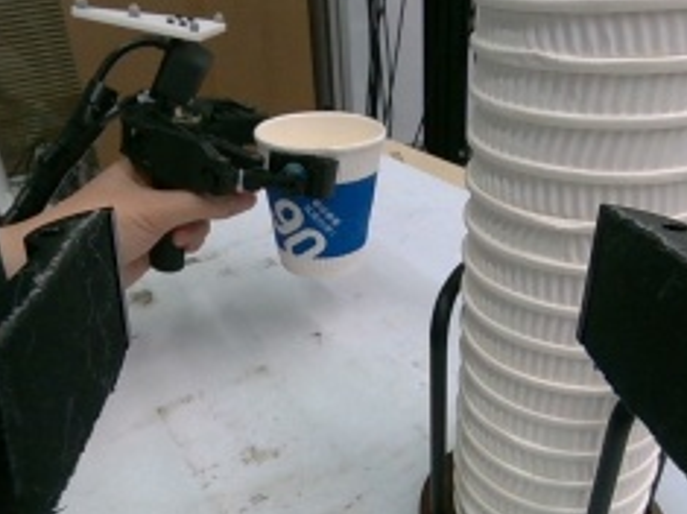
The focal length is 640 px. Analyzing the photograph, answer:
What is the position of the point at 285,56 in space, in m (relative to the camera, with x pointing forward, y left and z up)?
(1.952, 0.181, 0.610)

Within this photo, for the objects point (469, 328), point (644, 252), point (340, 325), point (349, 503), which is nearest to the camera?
point (644, 252)

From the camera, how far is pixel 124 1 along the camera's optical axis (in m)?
1.68

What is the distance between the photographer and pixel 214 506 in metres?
0.31

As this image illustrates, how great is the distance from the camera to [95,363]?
0.305 ft

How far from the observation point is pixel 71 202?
14.60 inches

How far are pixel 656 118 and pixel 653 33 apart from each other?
0.069 feet

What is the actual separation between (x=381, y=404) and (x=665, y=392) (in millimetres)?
296

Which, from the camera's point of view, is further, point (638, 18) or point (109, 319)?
point (638, 18)

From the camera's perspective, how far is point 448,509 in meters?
0.29

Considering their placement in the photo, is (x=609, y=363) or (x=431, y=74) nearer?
(x=609, y=363)

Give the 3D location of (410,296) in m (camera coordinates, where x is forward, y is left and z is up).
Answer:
(0.481, -0.050, -0.030)

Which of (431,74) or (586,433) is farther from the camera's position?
(431,74)

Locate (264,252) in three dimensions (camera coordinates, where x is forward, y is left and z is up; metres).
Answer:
(0.556, 0.070, 0.004)

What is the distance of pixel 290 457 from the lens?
34.0cm

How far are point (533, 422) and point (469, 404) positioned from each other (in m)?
0.03

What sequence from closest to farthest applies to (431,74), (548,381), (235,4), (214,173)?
1. (548,381)
2. (214,173)
3. (431,74)
4. (235,4)

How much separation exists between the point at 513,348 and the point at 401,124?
1449 millimetres

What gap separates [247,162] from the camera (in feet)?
1.15

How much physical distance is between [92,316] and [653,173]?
0.15 m

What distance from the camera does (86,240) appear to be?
0.299ft

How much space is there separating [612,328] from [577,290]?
0.10 meters

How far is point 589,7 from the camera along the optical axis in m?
0.16
